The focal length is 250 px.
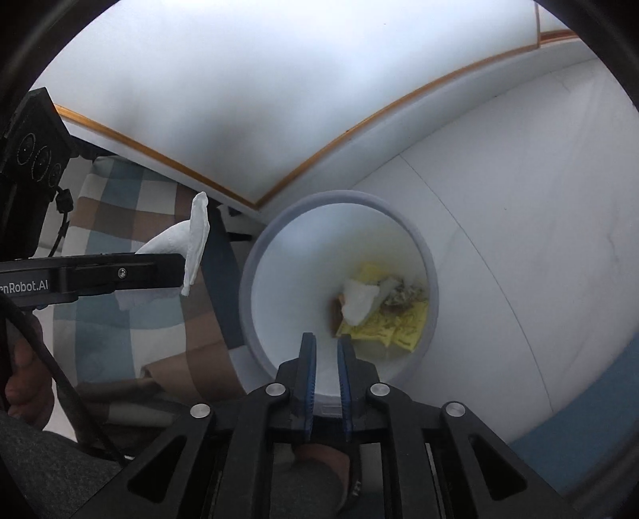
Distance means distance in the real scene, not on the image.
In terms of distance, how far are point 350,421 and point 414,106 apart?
44.4 cm

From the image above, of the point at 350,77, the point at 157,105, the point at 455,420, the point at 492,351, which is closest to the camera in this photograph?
the point at 455,420

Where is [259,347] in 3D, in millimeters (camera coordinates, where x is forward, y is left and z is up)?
(243, 69, -73)

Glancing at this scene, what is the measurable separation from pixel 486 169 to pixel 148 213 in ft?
1.822

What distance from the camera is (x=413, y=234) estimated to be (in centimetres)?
17.4

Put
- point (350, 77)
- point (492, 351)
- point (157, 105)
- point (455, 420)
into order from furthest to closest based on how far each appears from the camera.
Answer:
point (492, 351) → point (350, 77) → point (157, 105) → point (455, 420)

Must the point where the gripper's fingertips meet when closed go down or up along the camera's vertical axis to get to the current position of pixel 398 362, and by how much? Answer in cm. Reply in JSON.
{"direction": "down", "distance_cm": 7.0}

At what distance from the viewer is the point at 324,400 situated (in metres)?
0.194

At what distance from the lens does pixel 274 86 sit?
0.236 m

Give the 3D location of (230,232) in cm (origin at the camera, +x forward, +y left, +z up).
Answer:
(53.2, 21.9, 10.4)

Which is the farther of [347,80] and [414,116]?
[414,116]

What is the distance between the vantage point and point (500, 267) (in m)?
0.313

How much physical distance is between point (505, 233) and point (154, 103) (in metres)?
0.525

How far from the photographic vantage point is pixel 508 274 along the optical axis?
30.3 cm

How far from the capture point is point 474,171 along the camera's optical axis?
0.352 meters

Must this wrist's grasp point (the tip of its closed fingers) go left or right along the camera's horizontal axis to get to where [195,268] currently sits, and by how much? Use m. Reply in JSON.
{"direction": "left", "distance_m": 0.069}

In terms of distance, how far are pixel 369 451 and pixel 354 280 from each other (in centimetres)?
30.7

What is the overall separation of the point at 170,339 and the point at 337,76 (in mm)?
375

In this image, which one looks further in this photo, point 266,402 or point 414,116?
point 414,116

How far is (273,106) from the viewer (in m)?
0.264

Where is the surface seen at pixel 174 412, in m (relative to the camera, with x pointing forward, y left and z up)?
(0.160, 0.132, -0.117)

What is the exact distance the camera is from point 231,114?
0.249 m

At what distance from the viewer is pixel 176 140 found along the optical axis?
0.241 m

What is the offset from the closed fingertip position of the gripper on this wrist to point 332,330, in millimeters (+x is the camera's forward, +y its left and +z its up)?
(250, -10, -46)

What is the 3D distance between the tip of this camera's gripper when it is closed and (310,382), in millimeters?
45

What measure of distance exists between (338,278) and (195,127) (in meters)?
0.305
